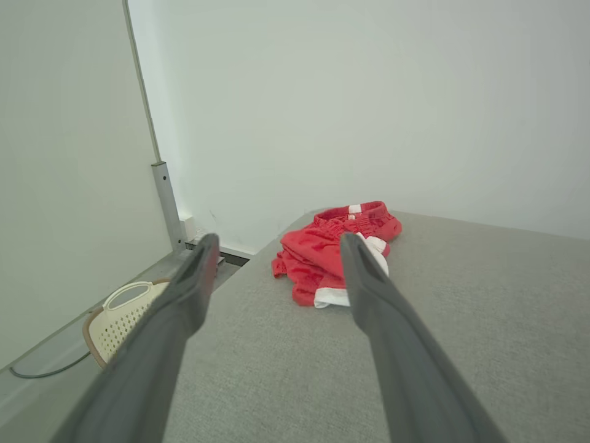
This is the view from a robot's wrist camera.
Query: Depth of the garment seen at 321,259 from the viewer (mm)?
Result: 334 millimeters.
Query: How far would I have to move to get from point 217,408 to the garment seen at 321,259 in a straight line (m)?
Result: 0.178 meters.
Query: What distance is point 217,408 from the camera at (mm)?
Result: 236 millimeters.
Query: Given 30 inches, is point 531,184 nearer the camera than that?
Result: Yes.
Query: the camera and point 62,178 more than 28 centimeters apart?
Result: Yes.
